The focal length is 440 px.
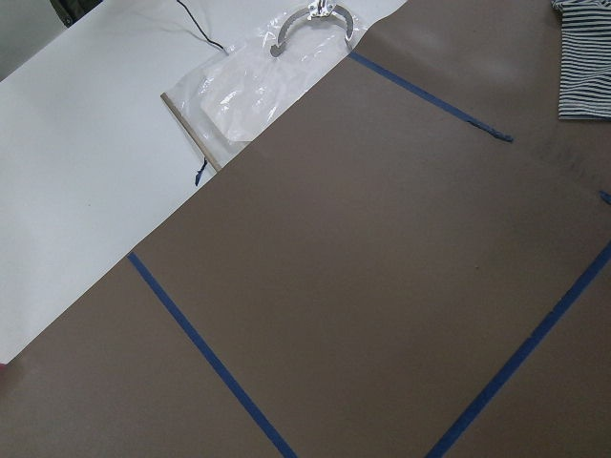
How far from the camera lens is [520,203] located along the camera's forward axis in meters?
0.469

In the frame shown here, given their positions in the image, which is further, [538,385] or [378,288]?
[378,288]

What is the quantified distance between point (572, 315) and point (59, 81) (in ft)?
3.232

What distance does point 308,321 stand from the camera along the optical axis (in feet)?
1.534

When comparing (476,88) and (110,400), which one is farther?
(476,88)

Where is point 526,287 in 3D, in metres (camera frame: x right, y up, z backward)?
(0.214, -0.055, -0.431)

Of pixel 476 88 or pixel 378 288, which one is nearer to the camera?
pixel 378 288

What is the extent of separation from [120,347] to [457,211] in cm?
40.6

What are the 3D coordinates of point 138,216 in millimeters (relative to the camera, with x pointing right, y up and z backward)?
(-268, 25, -714)

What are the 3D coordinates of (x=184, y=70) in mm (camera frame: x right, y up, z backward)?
(-229, 306, -840)

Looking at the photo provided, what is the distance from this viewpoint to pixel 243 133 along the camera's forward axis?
0.730 meters

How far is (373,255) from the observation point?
48.3cm

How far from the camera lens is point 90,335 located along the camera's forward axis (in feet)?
1.705

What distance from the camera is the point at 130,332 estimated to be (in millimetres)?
509

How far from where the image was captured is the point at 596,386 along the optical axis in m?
0.383

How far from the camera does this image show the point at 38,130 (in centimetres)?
86.0

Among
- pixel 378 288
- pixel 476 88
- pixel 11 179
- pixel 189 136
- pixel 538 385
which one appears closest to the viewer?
pixel 538 385

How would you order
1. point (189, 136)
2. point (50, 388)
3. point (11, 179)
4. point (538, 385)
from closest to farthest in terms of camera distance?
point (538, 385)
point (50, 388)
point (189, 136)
point (11, 179)

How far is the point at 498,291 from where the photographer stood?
43.6cm

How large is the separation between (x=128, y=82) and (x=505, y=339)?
79.6 centimetres

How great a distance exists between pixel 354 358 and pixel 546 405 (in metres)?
0.172

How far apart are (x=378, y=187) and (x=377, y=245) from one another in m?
0.074

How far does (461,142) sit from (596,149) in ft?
0.454
